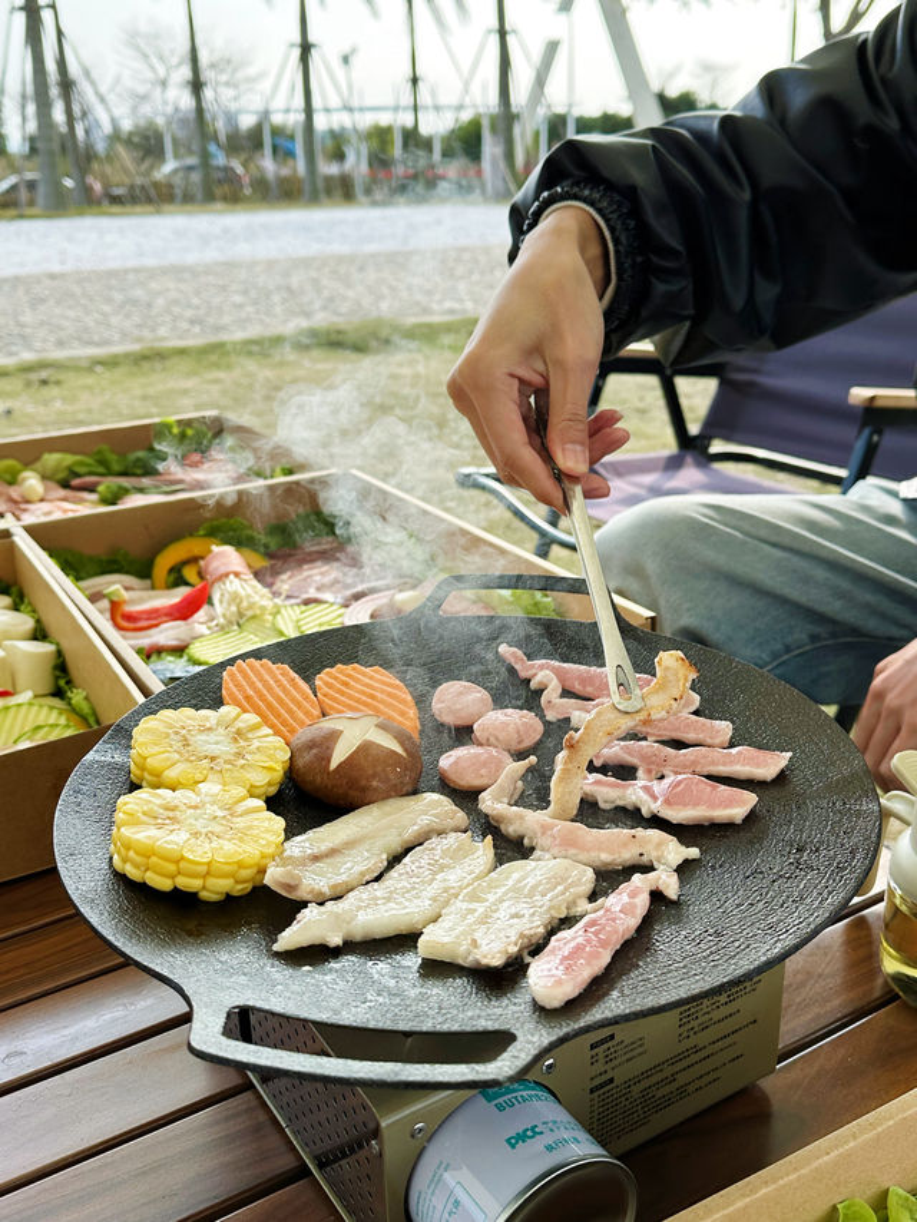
From one end to the other, the grilled pork belly slice @ (x=397, y=896) is roughly 0.092 m.
Between the grilled pork belly slice @ (x=397, y=896) and the raw pork belly slice @ (x=608, y=729), the distance is 0.117 m.
Of the metal tongs @ (x=593, y=580) and the black grill pan @ (x=444, y=999), the more distant from the viewpoint is the metal tongs.
Measured in 3D, the distance from the metal tongs @ (x=593, y=580) to the raw meat slice @ (x=579, y=834) is 0.109 m.
